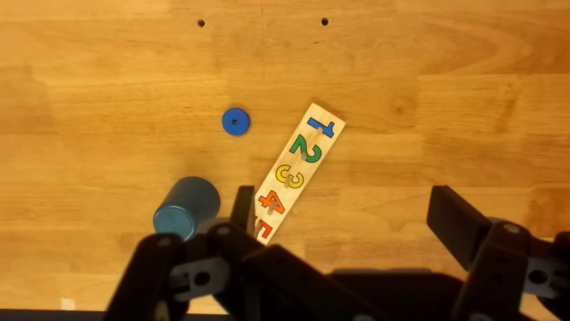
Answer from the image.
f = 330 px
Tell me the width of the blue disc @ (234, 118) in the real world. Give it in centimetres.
3.9 centimetres
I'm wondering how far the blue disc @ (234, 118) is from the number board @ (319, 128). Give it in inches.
Looks like 4.7 inches.
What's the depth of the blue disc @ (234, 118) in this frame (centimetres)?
Roughly 46.0 centimetres.
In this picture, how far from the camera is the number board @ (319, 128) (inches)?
17.7 inches or so.
